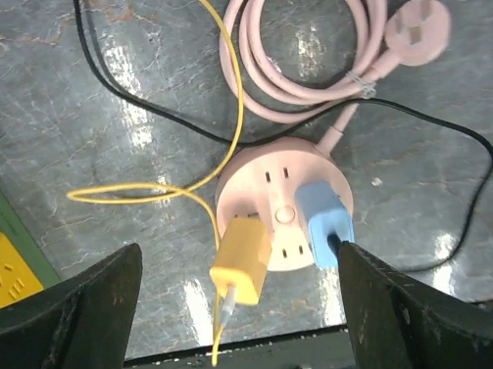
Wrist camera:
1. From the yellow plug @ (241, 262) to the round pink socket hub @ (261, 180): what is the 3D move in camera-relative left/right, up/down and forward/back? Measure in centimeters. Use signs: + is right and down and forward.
[+1.3, -5.2, +3.1]
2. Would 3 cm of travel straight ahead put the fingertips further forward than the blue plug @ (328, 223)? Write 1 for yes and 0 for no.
0
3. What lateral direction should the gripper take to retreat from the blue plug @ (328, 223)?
left
